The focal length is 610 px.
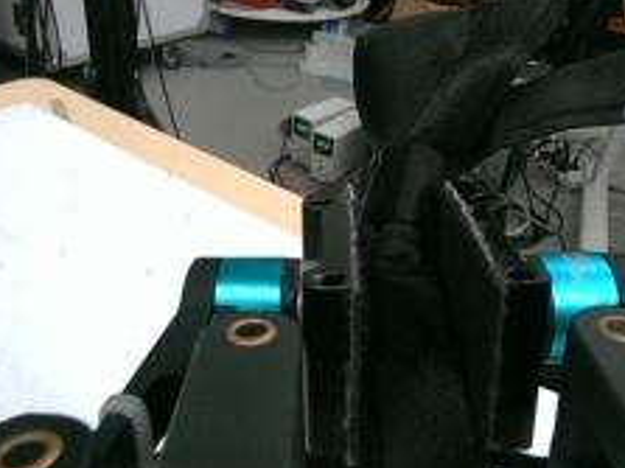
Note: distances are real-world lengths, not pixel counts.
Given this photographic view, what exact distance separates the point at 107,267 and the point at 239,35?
262.5cm

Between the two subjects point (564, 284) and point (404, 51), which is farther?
point (404, 51)

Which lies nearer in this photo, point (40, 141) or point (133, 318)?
point (133, 318)

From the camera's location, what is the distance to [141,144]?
1.843 feet

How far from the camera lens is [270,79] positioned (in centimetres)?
241.9

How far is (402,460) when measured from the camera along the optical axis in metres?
0.085

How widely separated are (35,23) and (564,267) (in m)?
1.313

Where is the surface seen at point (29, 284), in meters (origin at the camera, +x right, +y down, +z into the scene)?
(-0.169, 0.030, 0.371)

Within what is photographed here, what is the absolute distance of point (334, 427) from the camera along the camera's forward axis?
0.081m

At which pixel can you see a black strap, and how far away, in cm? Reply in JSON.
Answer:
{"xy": [413, 298], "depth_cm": 9.2}

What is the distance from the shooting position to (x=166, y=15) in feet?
7.553

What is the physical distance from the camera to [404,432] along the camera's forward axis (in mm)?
86

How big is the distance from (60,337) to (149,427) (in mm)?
295

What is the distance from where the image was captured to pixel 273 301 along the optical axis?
0.087 meters

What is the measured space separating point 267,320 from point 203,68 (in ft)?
8.241

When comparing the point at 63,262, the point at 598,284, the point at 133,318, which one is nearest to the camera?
the point at 598,284

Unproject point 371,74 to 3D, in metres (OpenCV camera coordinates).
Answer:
(0.011, -0.029, 0.110)

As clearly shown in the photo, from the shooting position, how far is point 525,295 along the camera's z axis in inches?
2.96
